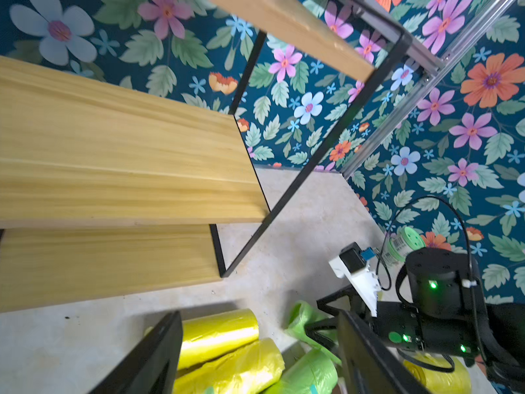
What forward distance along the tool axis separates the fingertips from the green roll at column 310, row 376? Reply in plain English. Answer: Only counting the approach direction, the green roll at column 310, row 376 is forward of the fingertip plane by 9.7 centimetres.
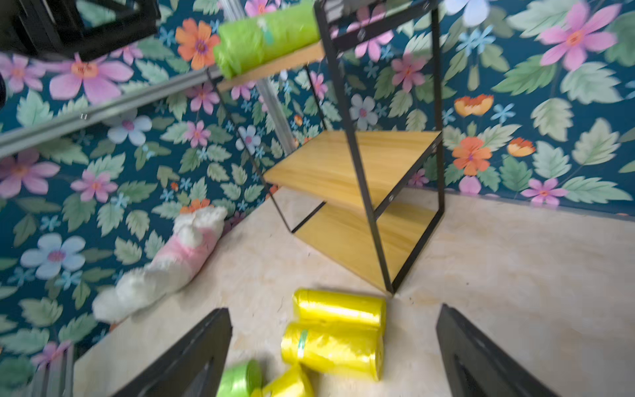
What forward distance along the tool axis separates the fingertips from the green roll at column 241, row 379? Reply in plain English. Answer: Only counting the approach direction, the green roll at column 241, row 379 is forward of the fingertip plane by 9.6 centimetres.
